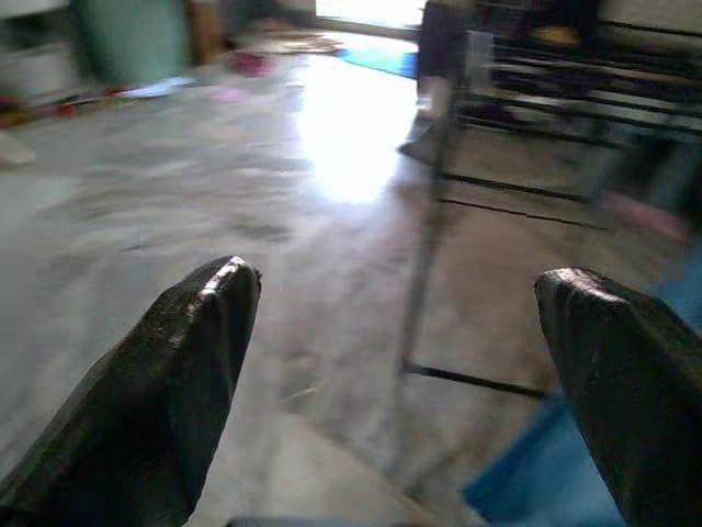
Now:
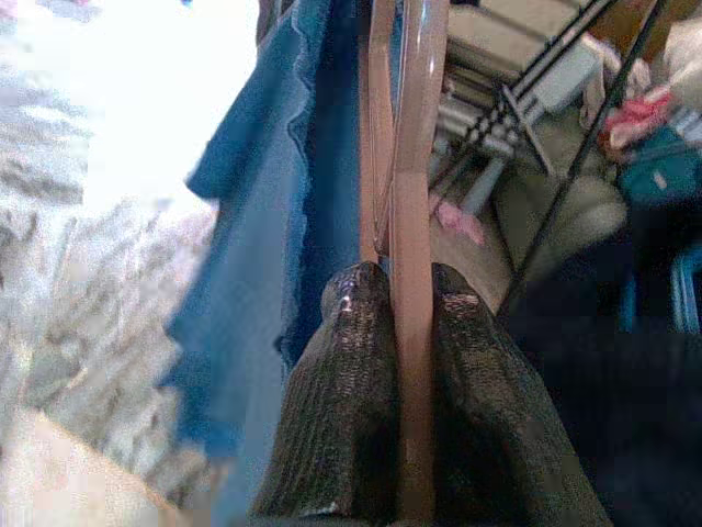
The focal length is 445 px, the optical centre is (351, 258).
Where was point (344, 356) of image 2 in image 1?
out of view
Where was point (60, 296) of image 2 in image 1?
[290, 320]
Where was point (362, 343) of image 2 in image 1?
out of view
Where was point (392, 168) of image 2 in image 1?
out of view
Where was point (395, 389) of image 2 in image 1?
out of view
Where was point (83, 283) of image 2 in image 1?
[306, 308]
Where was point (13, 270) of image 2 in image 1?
hidden
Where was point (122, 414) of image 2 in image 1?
[356, 418]
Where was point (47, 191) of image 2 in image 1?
[269, 234]
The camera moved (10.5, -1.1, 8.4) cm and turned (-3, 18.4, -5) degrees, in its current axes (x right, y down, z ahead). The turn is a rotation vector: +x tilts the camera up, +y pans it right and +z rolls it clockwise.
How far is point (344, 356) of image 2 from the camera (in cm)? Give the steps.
Match in image 1: out of view, so can't triangulate
Depth ≈ 6.3 cm
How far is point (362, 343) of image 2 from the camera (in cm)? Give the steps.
Match in image 1: out of view, so can't triangulate
Depth ≈ 6.6 cm
